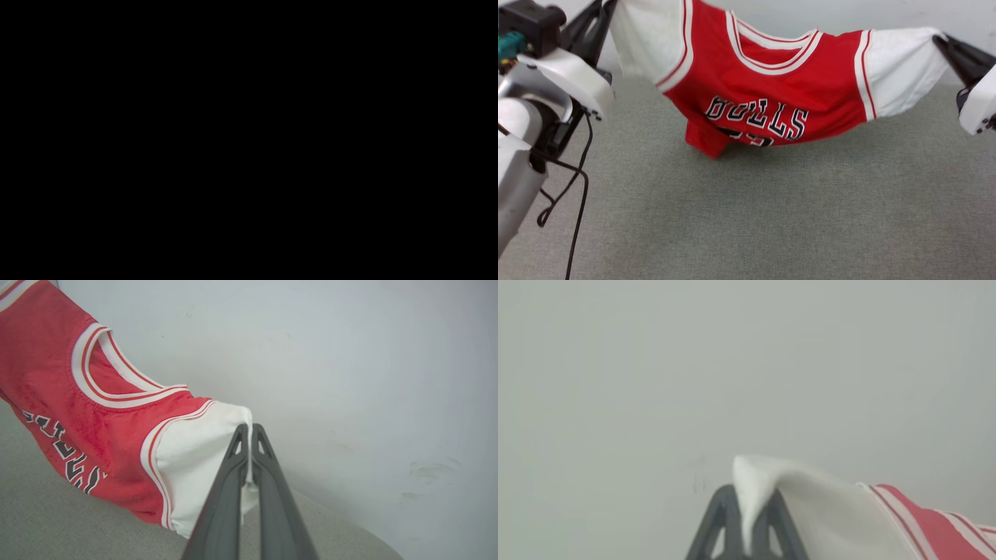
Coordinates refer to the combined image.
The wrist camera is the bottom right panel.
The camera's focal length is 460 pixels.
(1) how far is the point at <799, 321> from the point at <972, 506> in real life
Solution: around 13.5 in
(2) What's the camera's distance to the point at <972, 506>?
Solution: around 23.6 in
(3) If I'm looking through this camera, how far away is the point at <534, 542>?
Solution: around 20.9 in
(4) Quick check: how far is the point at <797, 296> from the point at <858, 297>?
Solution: around 2.8 in
